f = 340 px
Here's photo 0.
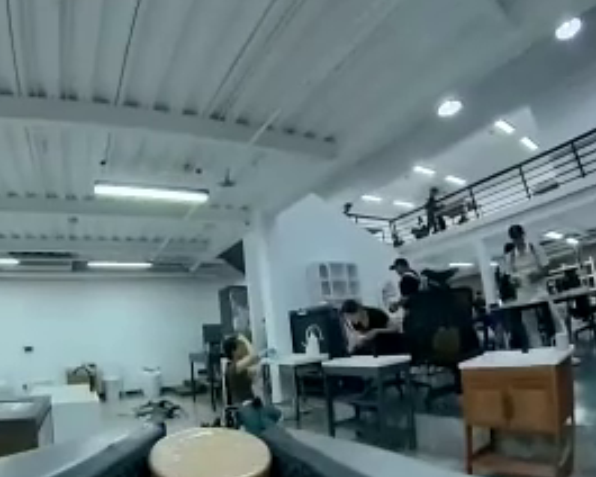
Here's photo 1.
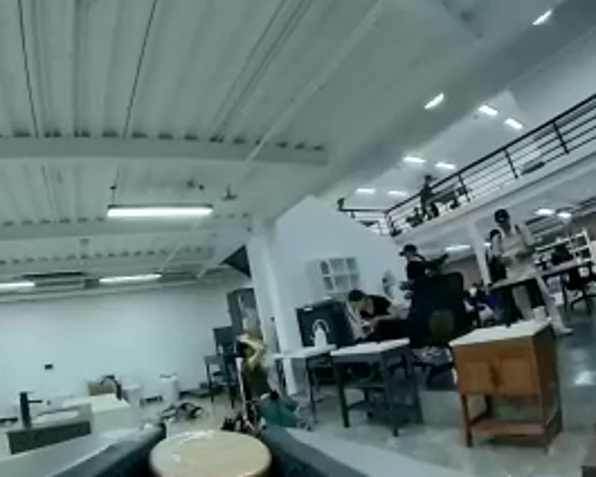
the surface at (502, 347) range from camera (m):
2.06
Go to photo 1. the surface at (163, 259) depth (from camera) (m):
5.30
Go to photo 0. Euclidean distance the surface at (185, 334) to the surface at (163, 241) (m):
1.71
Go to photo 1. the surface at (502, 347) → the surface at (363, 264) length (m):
3.97
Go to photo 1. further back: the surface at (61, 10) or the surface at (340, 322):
surface at (340, 322)
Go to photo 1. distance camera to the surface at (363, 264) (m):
6.02
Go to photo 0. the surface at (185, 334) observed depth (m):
5.56
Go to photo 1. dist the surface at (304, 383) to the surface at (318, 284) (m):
1.58
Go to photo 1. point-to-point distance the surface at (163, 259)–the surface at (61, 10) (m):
4.39
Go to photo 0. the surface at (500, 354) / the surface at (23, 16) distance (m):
3.66
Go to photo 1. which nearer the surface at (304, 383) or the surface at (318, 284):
surface at (304, 383)
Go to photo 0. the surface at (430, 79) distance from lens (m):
2.59
